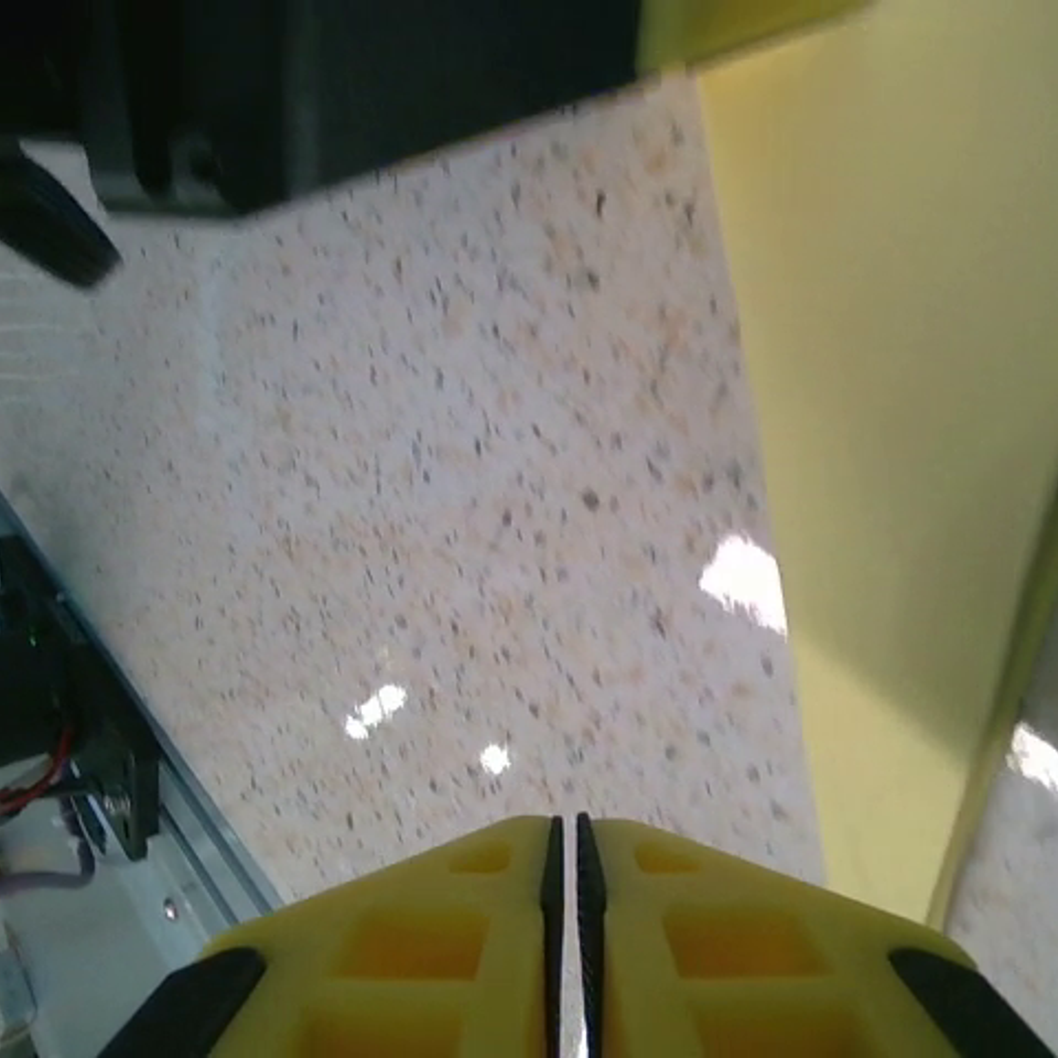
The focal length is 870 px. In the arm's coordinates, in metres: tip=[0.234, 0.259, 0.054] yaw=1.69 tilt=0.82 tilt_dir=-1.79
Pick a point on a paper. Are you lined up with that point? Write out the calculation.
Paper: at (935, 164)
Where the gripper would land if lowered vertically: (799, 725)
Offset right in the picture ≈ 0.014 m
Offset up in the picture ≈ 0.075 m
Picture right, in the arm's axes = (cos(yaw), sin(yaw)) = (cos(1.69), sin(1.69)) = (-0.119, 0.993)
Picture up, in the arm's axes = (-sin(yaw), cos(yaw)) = (-0.993, -0.119)
Move = offset right · picture right + offset up · picture up = 0.014 · (-0.119, 0.993) + 0.075 · (-0.993, -0.119) = (-0.076, 0.005) m
Goal = tip + move = (0.234, 0.259) + (-0.076, 0.005) = (0.158, 0.264) m
Length of the move = √((-0.076)² + 0.005²) = 0.076 m
Lined up (within 0.02 m)? 0.076 ≥ 0.02, so no
